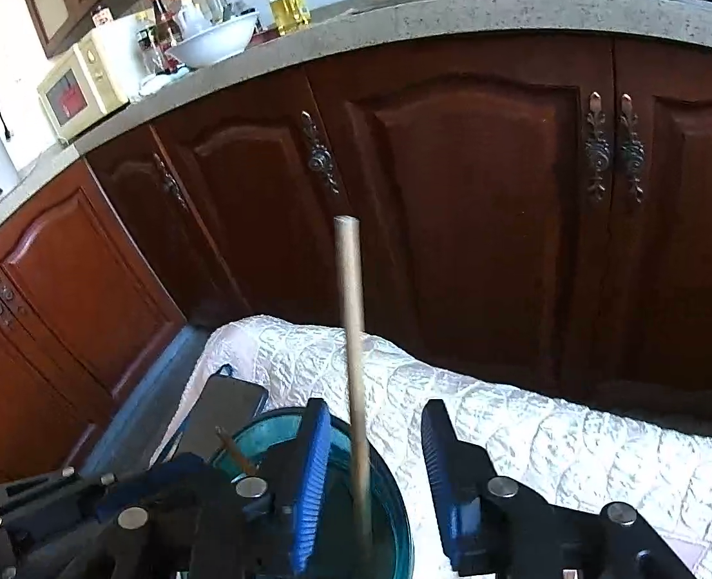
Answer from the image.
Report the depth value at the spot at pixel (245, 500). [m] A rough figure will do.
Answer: 0.07 m.
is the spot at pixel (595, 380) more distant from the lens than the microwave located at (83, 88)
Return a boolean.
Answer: False
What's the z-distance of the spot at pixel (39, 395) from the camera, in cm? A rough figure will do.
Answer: 81 cm.
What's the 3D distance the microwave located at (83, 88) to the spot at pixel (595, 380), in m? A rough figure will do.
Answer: 1.56 m.
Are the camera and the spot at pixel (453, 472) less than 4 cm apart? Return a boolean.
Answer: False
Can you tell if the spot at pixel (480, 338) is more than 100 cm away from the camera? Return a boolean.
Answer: False
